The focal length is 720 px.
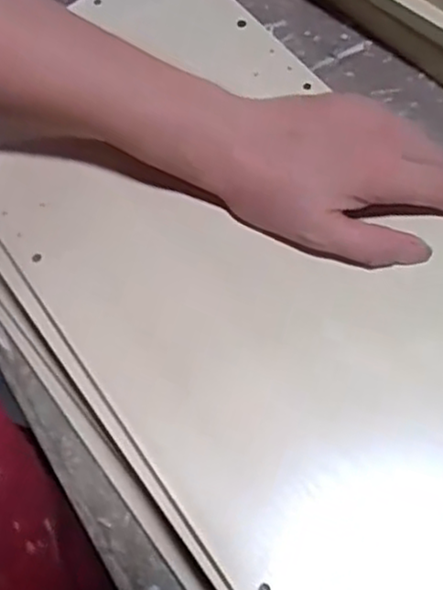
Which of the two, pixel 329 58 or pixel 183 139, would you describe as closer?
pixel 183 139

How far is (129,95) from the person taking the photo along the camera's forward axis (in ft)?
1.109

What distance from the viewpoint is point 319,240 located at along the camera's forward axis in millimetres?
344

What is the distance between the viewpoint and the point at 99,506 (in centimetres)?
41.3

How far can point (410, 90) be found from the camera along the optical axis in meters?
0.505

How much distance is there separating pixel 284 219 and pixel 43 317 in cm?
13.4

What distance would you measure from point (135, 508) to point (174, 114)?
0.688 feet

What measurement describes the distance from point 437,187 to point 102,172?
0.178 m

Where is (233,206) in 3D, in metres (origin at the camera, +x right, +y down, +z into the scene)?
(0.006, -0.045, 0.359)

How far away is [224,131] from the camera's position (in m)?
0.336

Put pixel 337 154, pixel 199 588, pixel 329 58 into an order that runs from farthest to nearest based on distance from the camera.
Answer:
1. pixel 329 58
2. pixel 199 588
3. pixel 337 154

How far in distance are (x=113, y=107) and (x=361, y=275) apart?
0.146 meters

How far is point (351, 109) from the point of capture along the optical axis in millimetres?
352

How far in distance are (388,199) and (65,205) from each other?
0.170m

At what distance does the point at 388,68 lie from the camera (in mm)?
518

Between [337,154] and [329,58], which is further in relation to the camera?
[329,58]

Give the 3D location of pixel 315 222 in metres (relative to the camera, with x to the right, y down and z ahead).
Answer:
(0.045, -0.035, 0.339)

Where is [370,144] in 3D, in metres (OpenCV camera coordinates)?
(0.072, -0.072, 0.336)

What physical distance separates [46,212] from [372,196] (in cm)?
17.2

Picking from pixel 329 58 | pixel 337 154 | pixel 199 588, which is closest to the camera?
pixel 337 154

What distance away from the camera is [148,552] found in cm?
39.5

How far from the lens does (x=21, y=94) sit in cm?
35.2

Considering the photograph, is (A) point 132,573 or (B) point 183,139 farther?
(A) point 132,573
